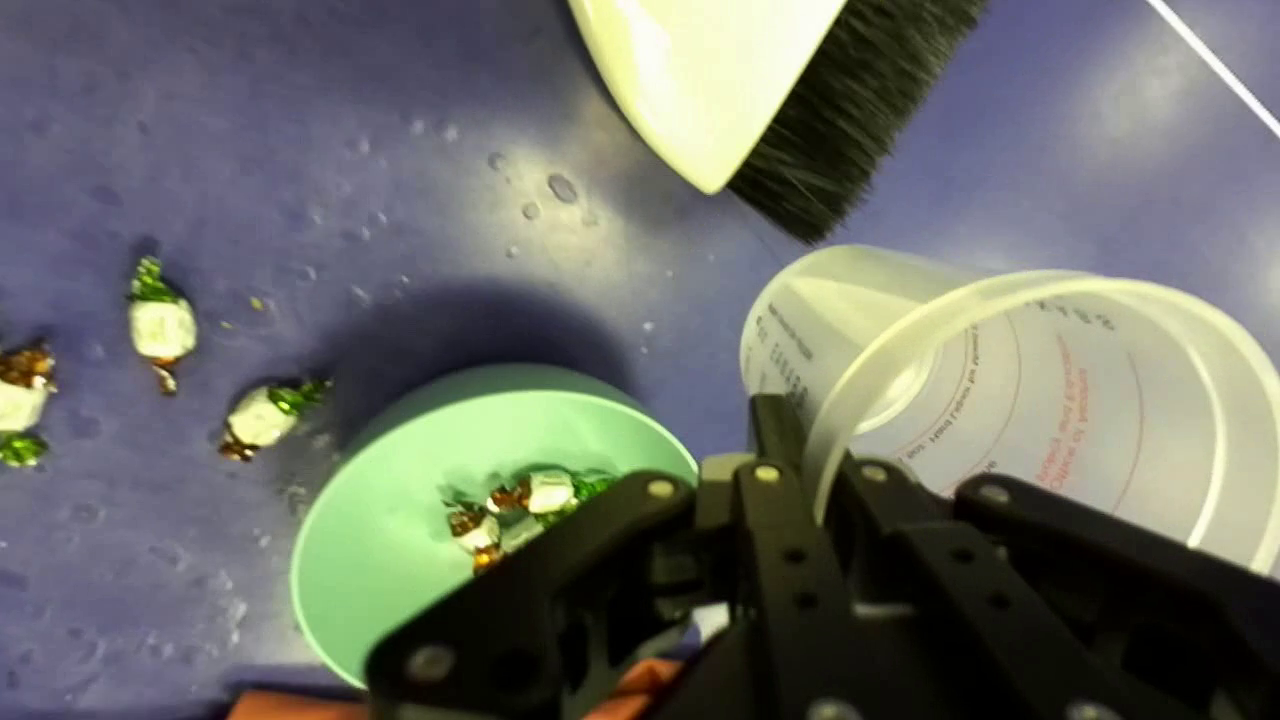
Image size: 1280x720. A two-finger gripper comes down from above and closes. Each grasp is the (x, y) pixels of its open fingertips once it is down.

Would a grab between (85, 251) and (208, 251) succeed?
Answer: No

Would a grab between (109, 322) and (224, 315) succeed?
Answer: Yes

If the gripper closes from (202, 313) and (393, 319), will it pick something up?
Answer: No

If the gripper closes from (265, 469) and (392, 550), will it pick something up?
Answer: Yes

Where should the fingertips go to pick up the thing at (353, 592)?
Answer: [[361, 377], [418, 430]]

